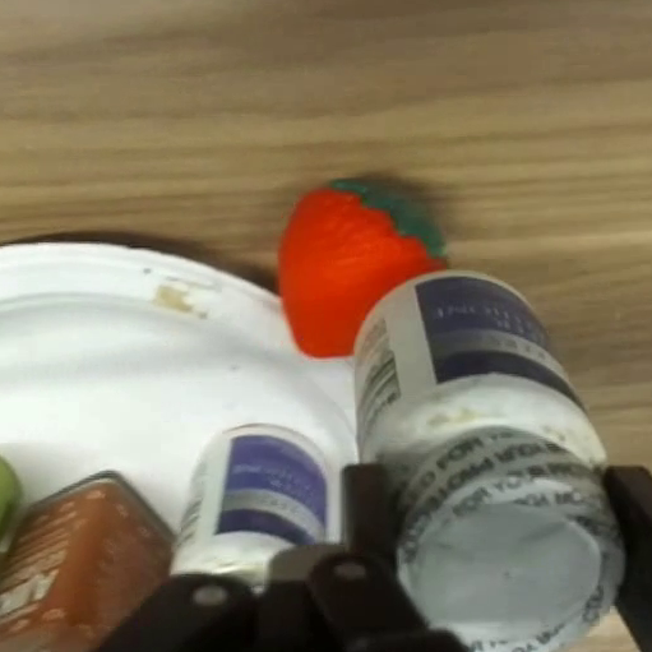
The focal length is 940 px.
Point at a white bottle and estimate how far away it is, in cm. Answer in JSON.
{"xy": [457, 370], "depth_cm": 17.1}
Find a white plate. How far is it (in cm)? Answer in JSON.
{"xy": [77, 355], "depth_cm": 29.7}
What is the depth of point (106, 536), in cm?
29.9
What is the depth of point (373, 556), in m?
0.129
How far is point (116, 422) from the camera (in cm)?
31.2
